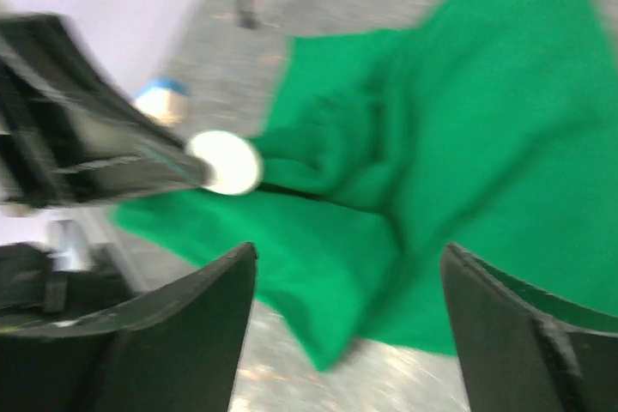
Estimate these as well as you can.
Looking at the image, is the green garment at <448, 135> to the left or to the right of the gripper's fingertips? right
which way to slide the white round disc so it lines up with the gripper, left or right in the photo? right
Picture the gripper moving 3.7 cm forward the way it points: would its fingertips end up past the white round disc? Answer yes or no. No
